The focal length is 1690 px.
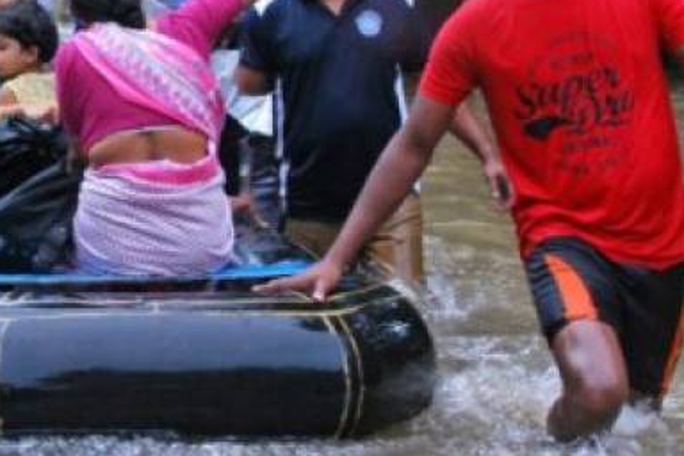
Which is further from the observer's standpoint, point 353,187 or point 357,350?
point 353,187

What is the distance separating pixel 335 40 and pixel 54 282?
4.74 feet

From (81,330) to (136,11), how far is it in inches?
40.7

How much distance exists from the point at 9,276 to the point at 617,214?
6.95 feet

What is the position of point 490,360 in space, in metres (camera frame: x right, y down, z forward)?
(0.58, 0.52, 6.76)

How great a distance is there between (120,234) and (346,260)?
794 millimetres

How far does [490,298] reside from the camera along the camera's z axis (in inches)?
323

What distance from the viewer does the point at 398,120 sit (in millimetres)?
6334

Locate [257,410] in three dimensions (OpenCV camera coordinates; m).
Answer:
(-0.25, 0.54, 5.01)

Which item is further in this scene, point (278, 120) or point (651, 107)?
point (278, 120)

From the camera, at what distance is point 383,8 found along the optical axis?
245 inches

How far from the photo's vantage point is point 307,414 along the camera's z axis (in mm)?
5064

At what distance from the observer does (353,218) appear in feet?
16.6

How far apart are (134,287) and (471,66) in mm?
1424

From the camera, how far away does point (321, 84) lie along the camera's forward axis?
624cm

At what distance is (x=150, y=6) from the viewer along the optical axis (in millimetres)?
7178

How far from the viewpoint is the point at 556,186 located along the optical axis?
4672 mm

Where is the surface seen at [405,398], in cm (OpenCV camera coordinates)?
(19, 52, 524)

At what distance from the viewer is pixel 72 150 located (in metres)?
5.52

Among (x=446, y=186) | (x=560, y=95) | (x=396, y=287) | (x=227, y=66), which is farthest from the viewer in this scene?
(x=446, y=186)

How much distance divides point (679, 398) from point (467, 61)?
191 cm

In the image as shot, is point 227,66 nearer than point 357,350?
No

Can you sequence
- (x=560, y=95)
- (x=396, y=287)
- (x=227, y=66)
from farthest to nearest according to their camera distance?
1. (x=227, y=66)
2. (x=396, y=287)
3. (x=560, y=95)
